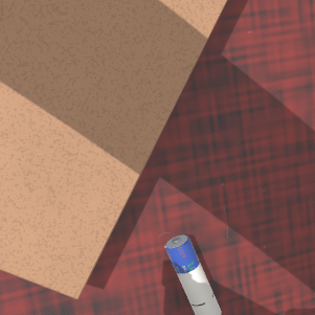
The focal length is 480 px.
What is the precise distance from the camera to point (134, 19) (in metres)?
0.220

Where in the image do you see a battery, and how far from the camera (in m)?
(193, 279), 0.259 m

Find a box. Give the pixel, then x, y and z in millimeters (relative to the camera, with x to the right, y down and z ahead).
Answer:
[2, 67], at (-67, -39, 205)

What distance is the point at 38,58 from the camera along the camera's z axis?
20.9 centimetres

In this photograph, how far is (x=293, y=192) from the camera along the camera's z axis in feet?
0.946

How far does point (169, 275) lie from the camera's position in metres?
0.271

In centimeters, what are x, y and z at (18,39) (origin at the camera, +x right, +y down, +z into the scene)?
(-6.1, -5.2, 20.5)

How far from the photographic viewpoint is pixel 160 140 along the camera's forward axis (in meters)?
0.259

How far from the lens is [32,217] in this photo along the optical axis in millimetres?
217

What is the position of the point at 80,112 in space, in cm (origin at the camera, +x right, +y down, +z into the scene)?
(-3.6, -2.1, 21.7)

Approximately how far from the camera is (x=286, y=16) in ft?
0.893

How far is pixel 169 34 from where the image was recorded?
0.740ft
